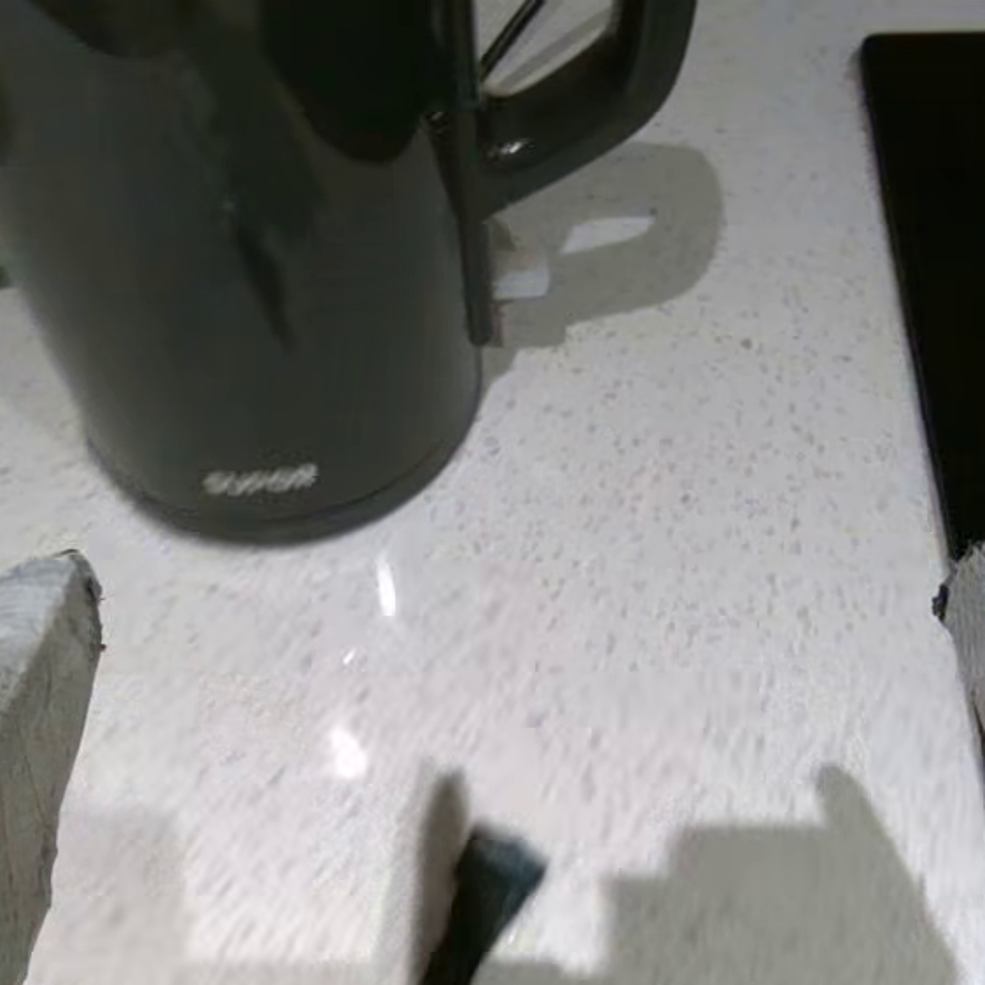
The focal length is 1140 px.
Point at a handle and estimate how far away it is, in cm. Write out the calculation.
Location: (558, 125)
Edges: (557, 70), (613, 143)
Size in pixels = sqrt((613 - 557)^2 + (143 - 70)^2) = 92 px
Physical size: about 2.4 cm
Depth = focal length * physical size / size in pixels = 1140 * 2.4 / 92 = 29.7 cm
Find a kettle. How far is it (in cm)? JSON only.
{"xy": [249, 160], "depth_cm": 24.9}
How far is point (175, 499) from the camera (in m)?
0.356
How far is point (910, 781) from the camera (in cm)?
32.6
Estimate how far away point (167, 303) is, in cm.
28.1
